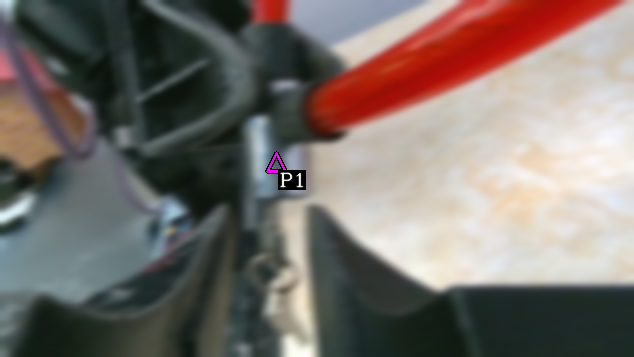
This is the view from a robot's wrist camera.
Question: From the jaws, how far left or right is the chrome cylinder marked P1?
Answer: right 0.001 m

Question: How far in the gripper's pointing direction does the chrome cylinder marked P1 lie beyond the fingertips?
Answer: 0.006 m

